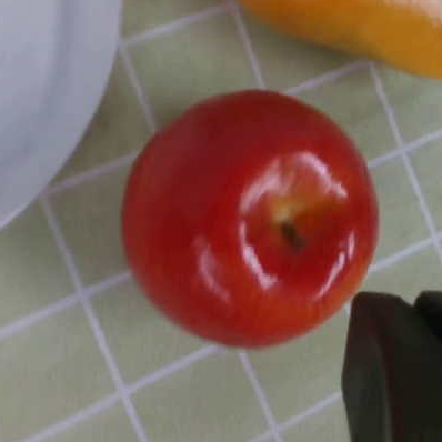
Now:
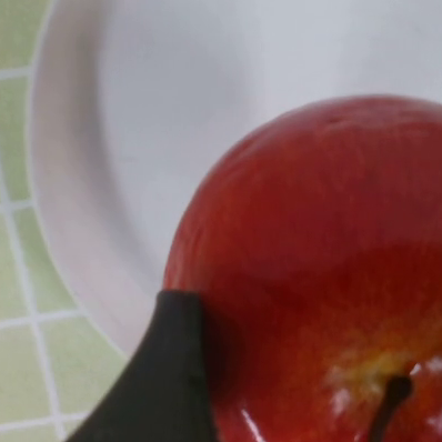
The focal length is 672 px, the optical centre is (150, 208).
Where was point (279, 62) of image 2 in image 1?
out of view
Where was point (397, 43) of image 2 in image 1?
out of view
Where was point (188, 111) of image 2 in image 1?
out of view
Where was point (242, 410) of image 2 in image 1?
on the gripper
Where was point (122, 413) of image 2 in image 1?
on the gripper
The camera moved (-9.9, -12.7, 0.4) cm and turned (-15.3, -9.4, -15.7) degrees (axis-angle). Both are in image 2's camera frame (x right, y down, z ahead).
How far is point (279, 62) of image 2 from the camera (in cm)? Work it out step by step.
In image 1: out of view, so can't triangulate
Estimated depth: about 19.7 cm
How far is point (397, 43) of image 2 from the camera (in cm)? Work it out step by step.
In image 1: out of view, so can't triangulate
Estimated depth: about 19.7 cm
